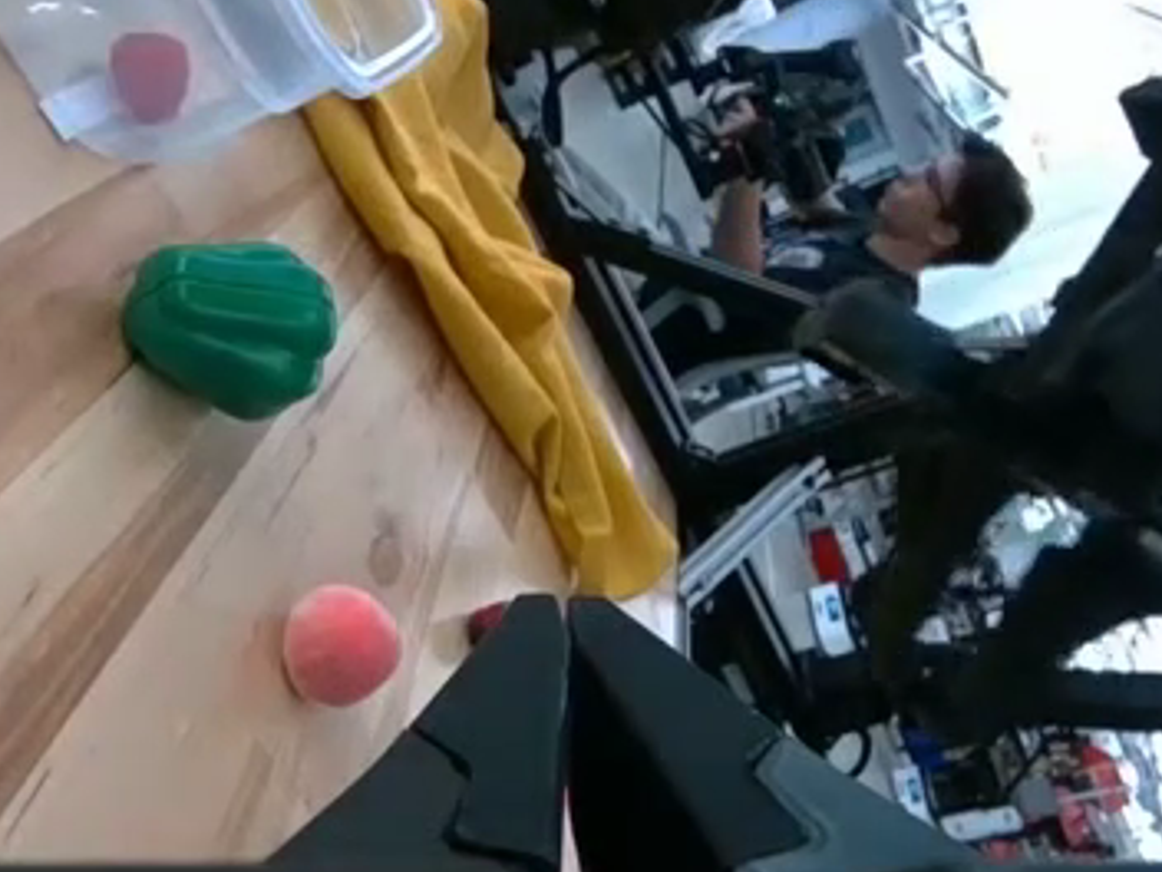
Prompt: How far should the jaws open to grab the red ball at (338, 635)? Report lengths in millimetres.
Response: Probably around 32mm.

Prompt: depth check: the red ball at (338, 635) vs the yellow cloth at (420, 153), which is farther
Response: Farther: the yellow cloth

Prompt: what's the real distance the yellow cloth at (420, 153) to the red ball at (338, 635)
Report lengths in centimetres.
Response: Straight line: 28.0cm.

